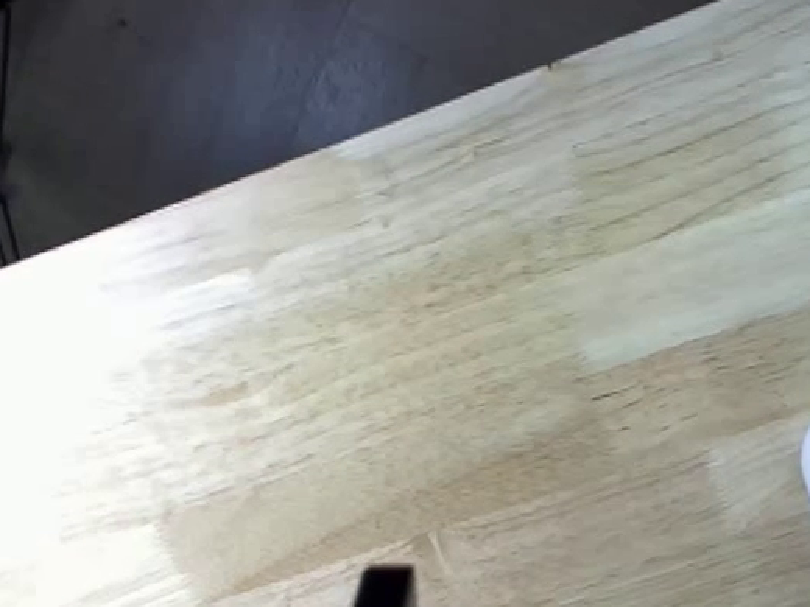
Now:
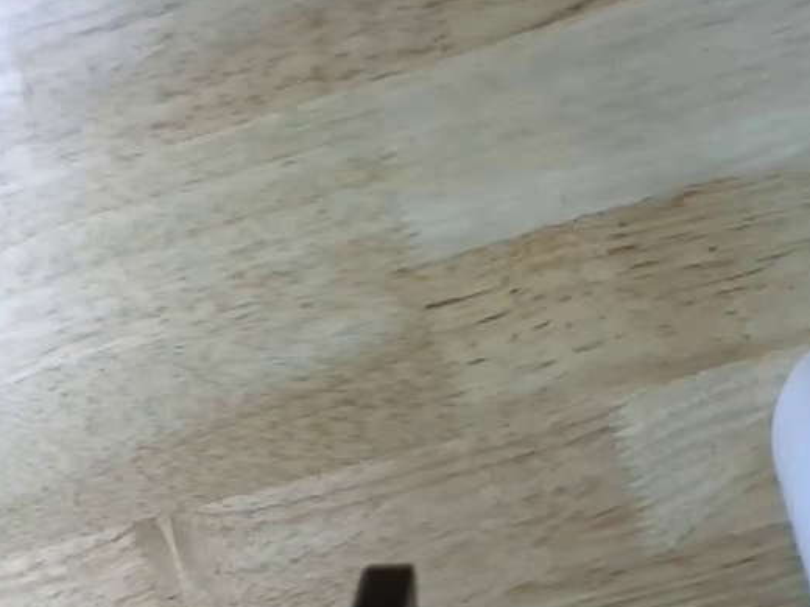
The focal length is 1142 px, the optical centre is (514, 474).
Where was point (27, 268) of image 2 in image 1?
[349, 391]
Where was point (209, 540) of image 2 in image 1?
[460, 544]
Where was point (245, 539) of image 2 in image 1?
[482, 542]
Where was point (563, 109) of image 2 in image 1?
[672, 283]
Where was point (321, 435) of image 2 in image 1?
[529, 477]
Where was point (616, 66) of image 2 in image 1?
[702, 257]
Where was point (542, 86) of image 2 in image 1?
[660, 271]
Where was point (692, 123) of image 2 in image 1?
[748, 287]
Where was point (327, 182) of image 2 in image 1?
[532, 332]
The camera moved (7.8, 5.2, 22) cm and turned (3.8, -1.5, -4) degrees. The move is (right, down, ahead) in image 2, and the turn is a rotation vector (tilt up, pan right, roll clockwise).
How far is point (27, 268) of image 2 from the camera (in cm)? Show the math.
In image 1: (349, 391)
Lens distortion: small
With the camera's turn undone = (349, 391) rotated by (-3.8, 1.5, 4) degrees = (383, 457)
Disparity in x = 383 - 27 = 356 px
Pixels from centre = 383 - 514 = -131 px
Depth = (focal length · move right - pixels from centre · move ahead) / disparity = (1142 · 7.8 - (-131) · 22) / 356 = (8907.6 - (-2882)) / 356 = 11789.6 / 356 = 33.1 cm
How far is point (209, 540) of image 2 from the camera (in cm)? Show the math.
In image 1: (460, 544)
Lens distortion: small
With the camera's turn undone = (460, 544) rotated by (-3.8, 1.5, 4) degrees = (482, 617)
Disparity in x = 482 - 209 = 273 px
Pixels from centre = 482 - 514 = -32 px
Depth = (focal length · move right - pixels from centre · move ahead) / disparity = (1142 · 7.8 - (-32) · 22) / 273 = (8907.6 - (-704)) / 273 = 9611.6 / 273 = 35.2 cm
